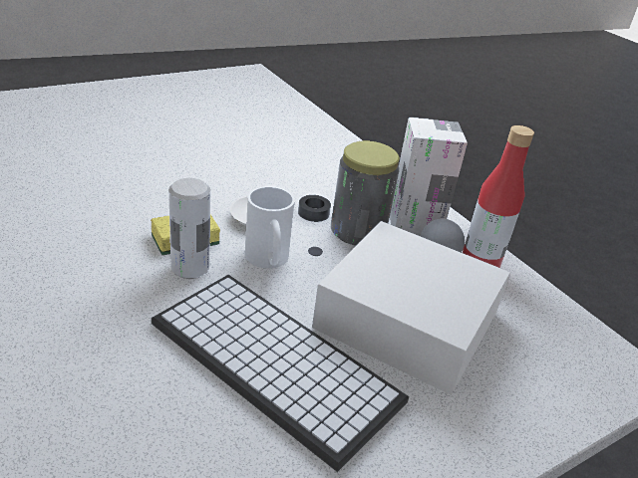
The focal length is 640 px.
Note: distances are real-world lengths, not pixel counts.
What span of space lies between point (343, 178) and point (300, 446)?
0.41 metres

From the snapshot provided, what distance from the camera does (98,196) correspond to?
3.348 ft

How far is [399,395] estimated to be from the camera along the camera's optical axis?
728 millimetres

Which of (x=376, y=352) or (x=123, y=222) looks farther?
(x=123, y=222)

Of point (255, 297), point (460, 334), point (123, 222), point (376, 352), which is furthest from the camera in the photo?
point (123, 222)

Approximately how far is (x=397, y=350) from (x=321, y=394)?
113 millimetres

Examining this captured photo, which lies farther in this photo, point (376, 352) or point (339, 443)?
point (376, 352)

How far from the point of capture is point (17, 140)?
113.9 centimetres

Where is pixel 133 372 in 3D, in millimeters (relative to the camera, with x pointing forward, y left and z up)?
(731, 213, -153)

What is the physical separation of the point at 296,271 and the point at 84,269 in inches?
11.49

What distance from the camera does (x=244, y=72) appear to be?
1528 mm

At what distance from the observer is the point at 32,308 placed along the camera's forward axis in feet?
2.62

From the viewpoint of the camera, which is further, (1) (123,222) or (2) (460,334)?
(1) (123,222)

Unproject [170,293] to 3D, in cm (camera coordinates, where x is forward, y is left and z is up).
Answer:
(85.0, 19.7, -7.2)

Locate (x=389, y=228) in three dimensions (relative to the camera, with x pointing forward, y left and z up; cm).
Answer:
(90.2, -9.9, 1.5)

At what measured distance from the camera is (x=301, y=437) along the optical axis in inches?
26.38

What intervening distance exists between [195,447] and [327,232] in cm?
43.9

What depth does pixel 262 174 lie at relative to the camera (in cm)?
113.5

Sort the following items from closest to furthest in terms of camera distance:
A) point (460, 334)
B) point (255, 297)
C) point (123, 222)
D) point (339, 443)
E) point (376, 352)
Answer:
point (339, 443)
point (460, 334)
point (376, 352)
point (255, 297)
point (123, 222)

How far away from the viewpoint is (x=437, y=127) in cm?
95.1

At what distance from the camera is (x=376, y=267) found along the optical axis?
0.82 m

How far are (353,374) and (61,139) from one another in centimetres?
73.8

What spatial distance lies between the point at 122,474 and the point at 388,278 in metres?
0.38
